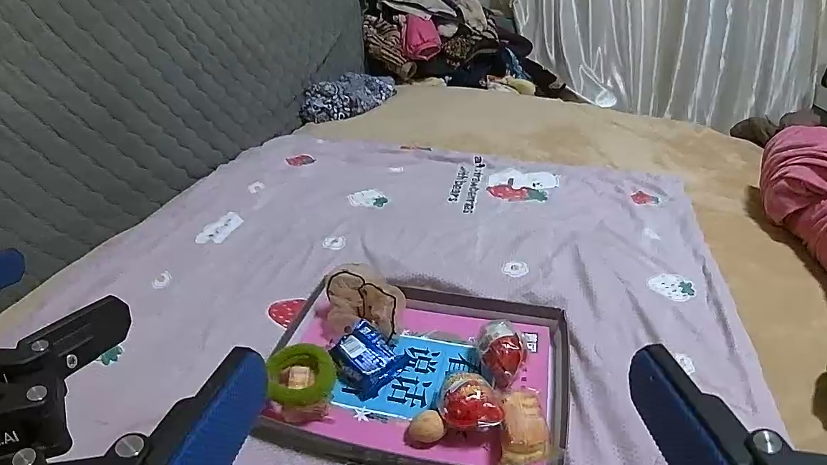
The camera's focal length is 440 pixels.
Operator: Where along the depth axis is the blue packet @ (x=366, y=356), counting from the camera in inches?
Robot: 17.0 inches
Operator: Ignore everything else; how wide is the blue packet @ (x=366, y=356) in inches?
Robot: 2.6 inches
